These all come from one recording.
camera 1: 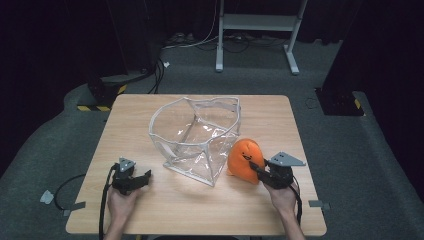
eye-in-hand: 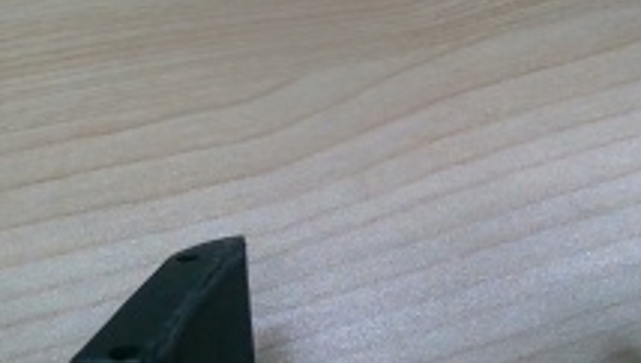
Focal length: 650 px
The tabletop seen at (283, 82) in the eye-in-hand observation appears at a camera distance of 17.0 centimetres.
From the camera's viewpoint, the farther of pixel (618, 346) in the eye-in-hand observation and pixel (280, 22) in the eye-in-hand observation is pixel (280, 22) in the eye-in-hand observation.
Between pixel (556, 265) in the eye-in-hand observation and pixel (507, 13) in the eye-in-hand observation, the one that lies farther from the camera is pixel (507, 13) in the eye-in-hand observation.
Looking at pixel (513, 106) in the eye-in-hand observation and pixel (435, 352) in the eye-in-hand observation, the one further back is pixel (513, 106) in the eye-in-hand observation.
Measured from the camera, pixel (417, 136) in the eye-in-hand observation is 16.1 centimetres away.
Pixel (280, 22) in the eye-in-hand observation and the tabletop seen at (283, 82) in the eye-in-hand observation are 1.9 centimetres apart.
